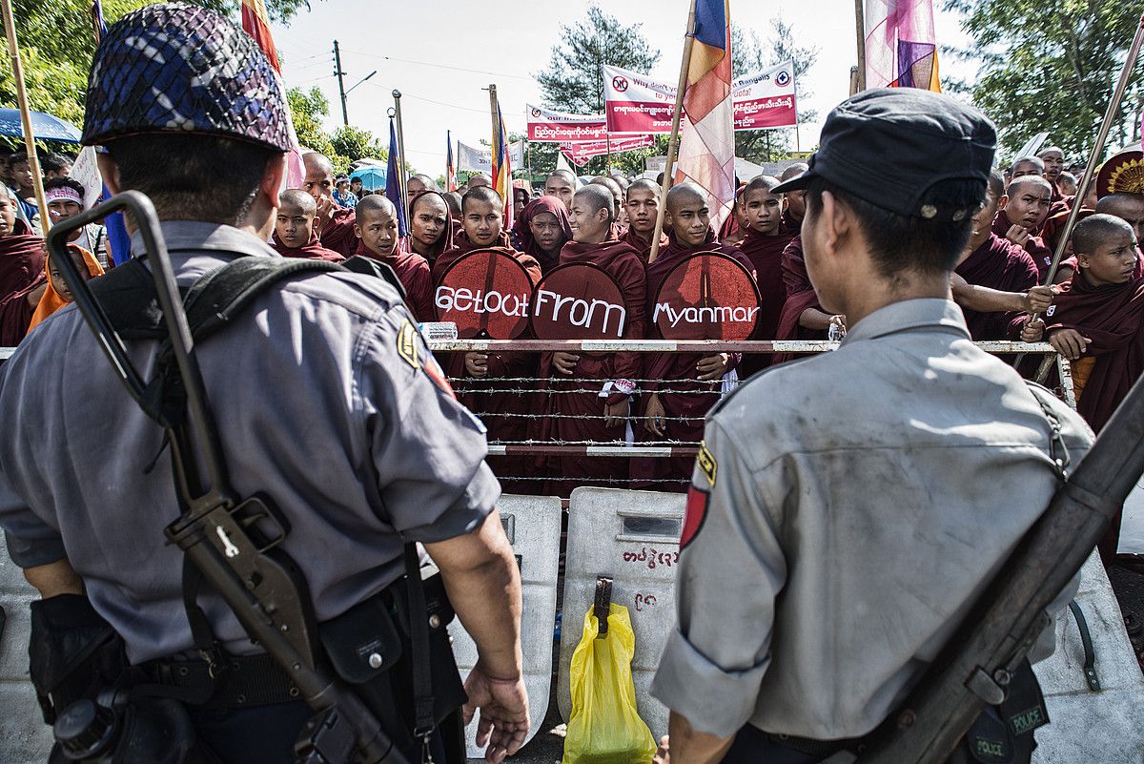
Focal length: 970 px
range to the dark blue police cap at (904, 153): 1.24m
range to the surface at (243, 216): 1.32m
the young monk at (595, 366) depth: 2.93m
depth at the surface at (889, 312): 1.27m
the gray police uniform shirt at (851, 523) depth (from camera): 1.24m
